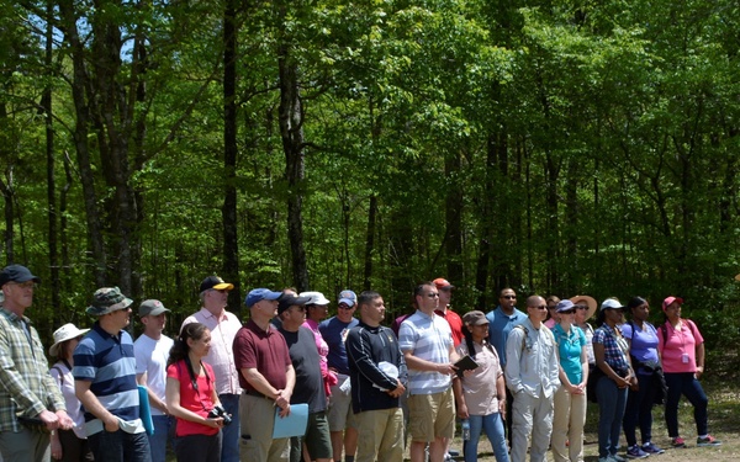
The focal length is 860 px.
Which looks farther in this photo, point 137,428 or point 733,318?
point 733,318

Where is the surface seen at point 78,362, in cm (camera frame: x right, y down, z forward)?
(-194, 88, 574)

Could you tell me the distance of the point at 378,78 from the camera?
14.0 m

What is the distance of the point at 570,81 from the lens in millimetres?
17531

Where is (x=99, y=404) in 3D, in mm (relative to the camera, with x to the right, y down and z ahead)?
(-1788, 1149, 5707)

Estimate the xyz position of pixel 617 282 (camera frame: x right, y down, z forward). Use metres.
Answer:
(4.92, 1.03, 17.19)

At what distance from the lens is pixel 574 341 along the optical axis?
9.52 metres

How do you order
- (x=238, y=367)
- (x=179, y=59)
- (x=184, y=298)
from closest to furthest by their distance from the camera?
(x=238, y=367) → (x=179, y=59) → (x=184, y=298)

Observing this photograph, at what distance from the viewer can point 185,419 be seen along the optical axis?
628 centimetres

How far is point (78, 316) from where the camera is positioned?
1919 cm

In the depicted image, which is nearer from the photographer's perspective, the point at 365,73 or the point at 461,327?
the point at 461,327

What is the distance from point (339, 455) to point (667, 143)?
11.8 metres

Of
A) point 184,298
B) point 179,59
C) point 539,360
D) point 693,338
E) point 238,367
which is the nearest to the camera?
point 238,367

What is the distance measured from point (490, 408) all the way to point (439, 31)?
30.8ft

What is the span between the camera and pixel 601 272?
17.2m

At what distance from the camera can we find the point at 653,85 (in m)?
17.0

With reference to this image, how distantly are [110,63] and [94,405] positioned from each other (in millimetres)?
8189

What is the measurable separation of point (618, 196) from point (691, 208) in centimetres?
173

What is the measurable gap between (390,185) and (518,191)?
402 centimetres

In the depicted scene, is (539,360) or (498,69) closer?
(539,360)

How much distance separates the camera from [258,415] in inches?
281

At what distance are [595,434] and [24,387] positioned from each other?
8.90m

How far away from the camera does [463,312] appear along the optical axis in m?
19.4
